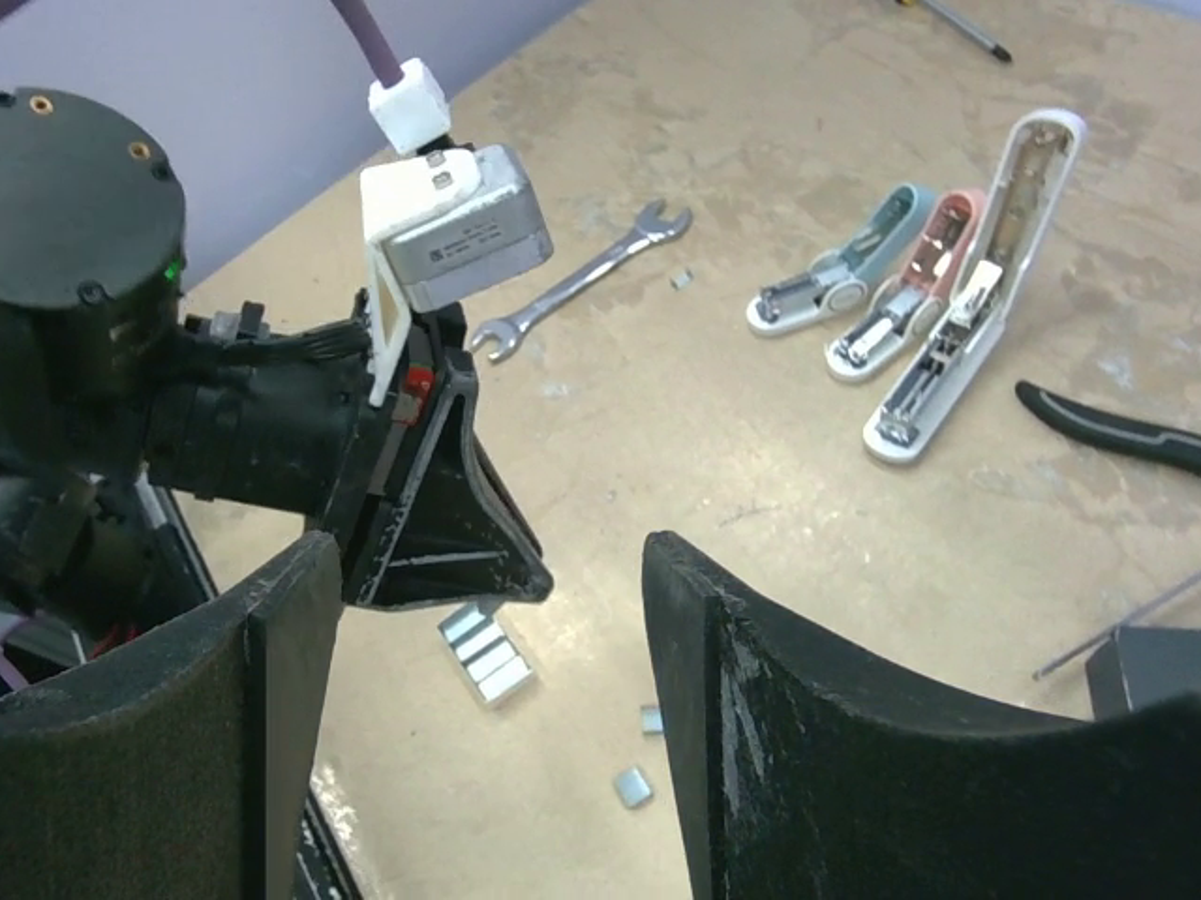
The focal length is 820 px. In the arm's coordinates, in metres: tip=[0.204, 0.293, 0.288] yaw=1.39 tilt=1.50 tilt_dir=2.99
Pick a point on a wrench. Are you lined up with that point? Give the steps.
Wrench: pixel (652, 233)
Where the gripper would land if it went straight down: (694, 821)
Gap right in the image ≈ 0.023 m, after correcting for the viewing angle (in raw pixels, the point is left of the landing spot)
Gap up in the image ≈ 0.365 m
Image right, in the arm's axes = (cos(yaw), sin(yaw)) = (cos(1.39), sin(1.39)) = (0.180, 0.984)
Image up, in the arm's axes = (-sin(yaw), cos(yaw)) = (-0.984, 0.180)
Move = gap right × image right + gap up × image up = 0.023 × (0.180, 0.984) + 0.365 × (-0.984, 0.180) = (-0.355, 0.088) m
Target = tip + move = (0.204, 0.293) + (-0.355, 0.088) = (-0.151, 0.381) m
Distance to move = √((-0.355)² + 0.088²) = 0.366 m
Lined up (within 0.02 m)? 0.366 ≥ 0.02, so no
